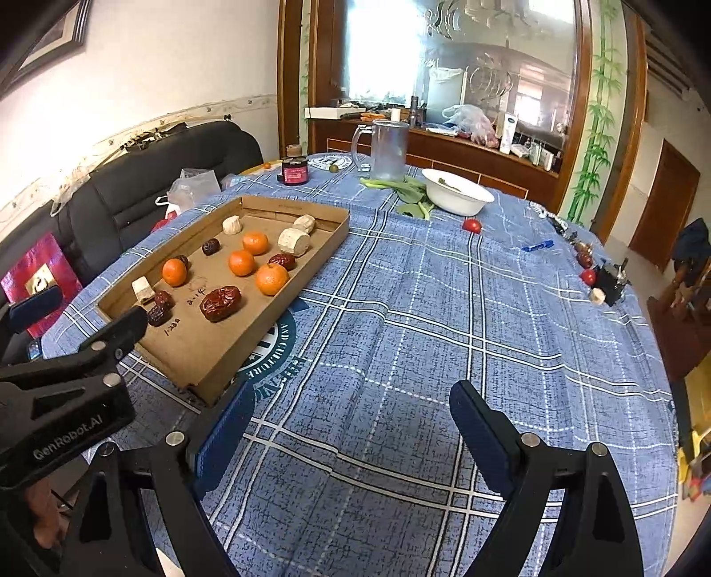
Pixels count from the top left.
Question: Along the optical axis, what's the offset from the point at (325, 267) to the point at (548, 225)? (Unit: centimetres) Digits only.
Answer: 16.0

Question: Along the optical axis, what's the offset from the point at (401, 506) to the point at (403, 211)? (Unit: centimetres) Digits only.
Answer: 31.2

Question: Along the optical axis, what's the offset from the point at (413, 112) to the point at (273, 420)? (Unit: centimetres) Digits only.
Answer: -78.6

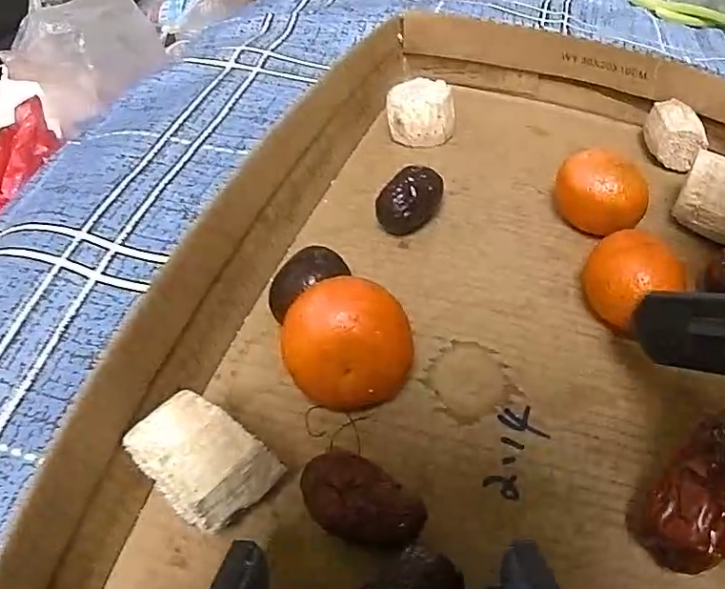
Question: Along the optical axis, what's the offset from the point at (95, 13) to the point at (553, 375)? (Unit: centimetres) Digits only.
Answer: -46.1

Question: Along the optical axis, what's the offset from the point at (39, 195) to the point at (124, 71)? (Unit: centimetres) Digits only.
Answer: 43.0

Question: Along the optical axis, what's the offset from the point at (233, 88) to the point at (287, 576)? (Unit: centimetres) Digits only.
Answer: -16.0

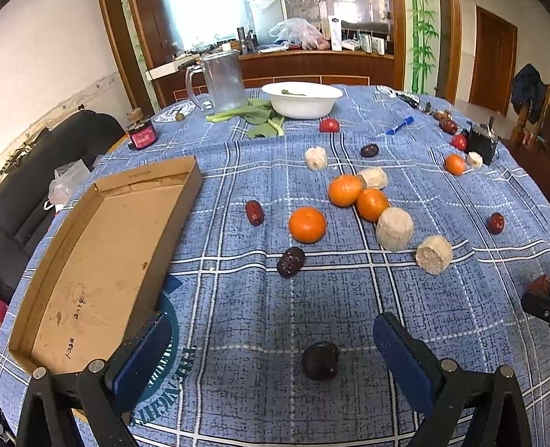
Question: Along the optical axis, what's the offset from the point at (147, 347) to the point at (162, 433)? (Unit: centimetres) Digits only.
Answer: 3.3

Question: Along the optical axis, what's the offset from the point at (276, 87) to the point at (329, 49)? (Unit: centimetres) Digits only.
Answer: 33.1

